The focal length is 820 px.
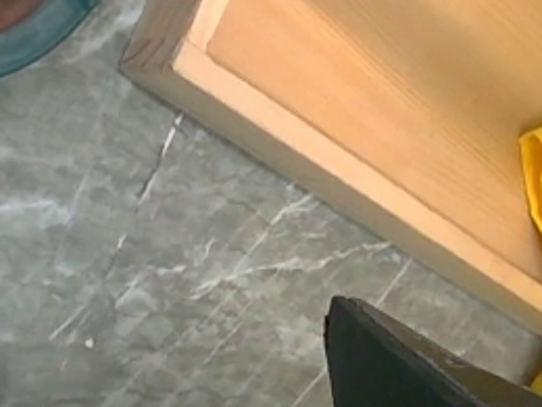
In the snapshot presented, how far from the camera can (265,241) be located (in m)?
0.49

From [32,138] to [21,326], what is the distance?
0.09m

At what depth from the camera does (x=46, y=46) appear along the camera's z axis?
0.987ft

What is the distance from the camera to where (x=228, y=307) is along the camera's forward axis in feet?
1.57

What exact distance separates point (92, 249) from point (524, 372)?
40.2 cm

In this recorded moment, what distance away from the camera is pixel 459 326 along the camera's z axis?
618mm

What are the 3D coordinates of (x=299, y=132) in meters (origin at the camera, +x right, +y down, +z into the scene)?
(0.013, -0.036, 0.428)

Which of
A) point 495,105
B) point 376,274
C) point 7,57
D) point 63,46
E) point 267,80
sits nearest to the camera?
point 7,57

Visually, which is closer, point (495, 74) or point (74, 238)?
point (74, 238)

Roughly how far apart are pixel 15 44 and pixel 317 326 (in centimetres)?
29.9

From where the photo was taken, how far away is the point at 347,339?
0.14 m

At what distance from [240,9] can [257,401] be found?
9.17 inches

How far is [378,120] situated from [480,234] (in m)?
0.14

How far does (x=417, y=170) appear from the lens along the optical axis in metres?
0.56

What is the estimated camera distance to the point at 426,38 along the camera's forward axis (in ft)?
1.80

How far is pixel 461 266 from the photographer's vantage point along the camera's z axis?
1.785 ft

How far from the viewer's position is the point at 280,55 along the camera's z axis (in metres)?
0.47

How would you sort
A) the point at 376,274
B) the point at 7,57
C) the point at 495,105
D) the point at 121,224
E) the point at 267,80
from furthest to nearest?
the point at 495,105, the point at 376,274, the point at 267,80, the point at 121,224, the point at 7,57

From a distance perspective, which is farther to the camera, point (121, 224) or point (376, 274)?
point (376, 274)

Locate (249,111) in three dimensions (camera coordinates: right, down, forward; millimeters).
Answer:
(-12, -45, 405)

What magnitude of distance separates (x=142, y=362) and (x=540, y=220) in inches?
12.78

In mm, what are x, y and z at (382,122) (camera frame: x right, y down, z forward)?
(68, -51, 533)
